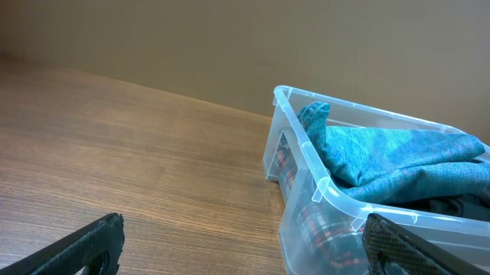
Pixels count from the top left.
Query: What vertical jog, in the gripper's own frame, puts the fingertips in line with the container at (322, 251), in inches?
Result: 5 in down
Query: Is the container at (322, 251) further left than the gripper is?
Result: no
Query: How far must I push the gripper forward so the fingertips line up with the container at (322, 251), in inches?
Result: roughly 3 in
